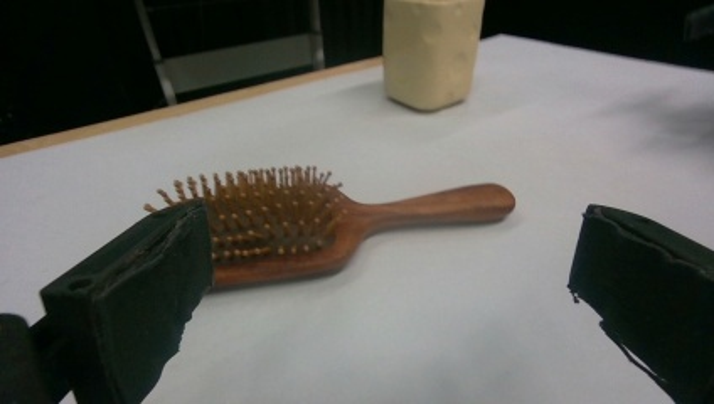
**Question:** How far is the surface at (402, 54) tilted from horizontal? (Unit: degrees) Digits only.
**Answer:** 88

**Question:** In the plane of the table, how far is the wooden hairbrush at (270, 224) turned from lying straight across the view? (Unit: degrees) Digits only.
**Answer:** 18

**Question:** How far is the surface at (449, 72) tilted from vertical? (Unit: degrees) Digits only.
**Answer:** 2

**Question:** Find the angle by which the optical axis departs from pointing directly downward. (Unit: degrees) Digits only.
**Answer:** 54

